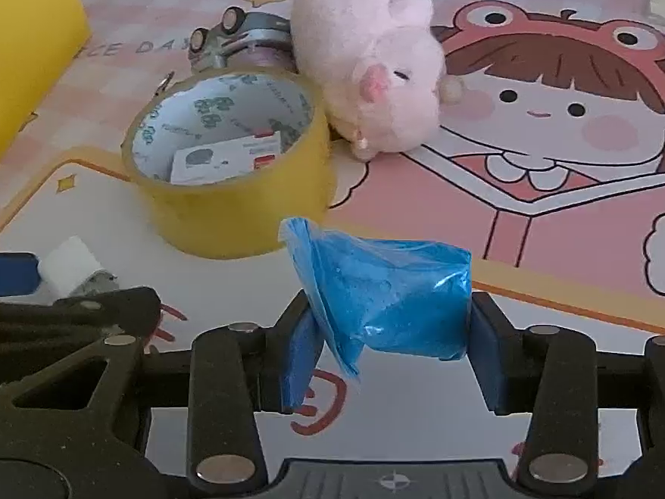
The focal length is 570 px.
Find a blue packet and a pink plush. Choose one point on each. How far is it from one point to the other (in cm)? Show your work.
Blue packet: at (396, 297), depth ≈ 12.6 cm
Pink plush: at (366, 44), depth ≈ 24.1 cm
Gap across the image ≈ 8.4 cm
Depth gap = 24.1 - 12.6 = 11.5 cm
Distance = √(gap across the image² + depth gap²) = √(8.4² + 11.5²) = 14.2 cm
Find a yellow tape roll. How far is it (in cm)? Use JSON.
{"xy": [228, 218], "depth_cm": 21.6}
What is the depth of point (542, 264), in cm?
21.7
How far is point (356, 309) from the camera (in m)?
0.124
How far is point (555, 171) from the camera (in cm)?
25.2
